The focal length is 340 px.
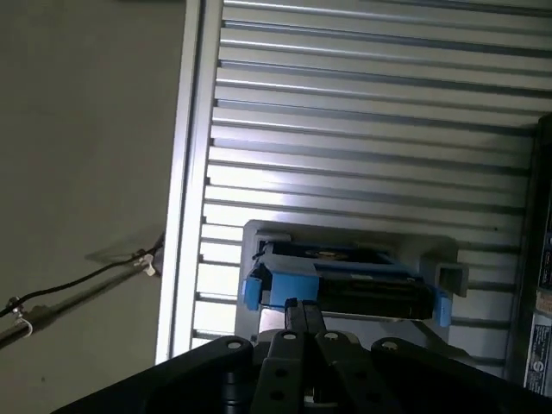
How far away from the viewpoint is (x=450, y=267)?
0.302m

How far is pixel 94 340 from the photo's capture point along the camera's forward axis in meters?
1.206

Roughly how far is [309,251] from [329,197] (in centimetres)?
7.8

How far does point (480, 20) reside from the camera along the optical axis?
13.18 inches

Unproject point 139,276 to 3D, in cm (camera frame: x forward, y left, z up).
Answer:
(119.2, 47.7, -22.6)

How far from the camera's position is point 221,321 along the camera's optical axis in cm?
35.0

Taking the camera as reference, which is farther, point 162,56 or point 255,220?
point 162,56

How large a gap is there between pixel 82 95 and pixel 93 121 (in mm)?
99

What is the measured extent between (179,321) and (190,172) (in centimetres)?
15.5

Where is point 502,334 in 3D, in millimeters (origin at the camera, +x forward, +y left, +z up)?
(344, -231, -125)

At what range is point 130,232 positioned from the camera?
1179 mm

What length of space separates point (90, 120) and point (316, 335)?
4.253 ft

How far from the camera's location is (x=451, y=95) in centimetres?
33.8

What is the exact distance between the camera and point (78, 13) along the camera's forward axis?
117.3cm

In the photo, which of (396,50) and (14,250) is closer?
(396,50)

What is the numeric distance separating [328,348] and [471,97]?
0.333 meters

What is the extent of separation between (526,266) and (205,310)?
0.325m

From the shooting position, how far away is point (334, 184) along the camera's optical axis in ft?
1.130

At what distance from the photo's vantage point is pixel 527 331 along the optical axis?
325mm

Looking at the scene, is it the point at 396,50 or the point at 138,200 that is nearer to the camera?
the point at 396,50

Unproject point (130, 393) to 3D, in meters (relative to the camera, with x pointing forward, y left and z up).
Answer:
(0.077, 0.033, -0.042)
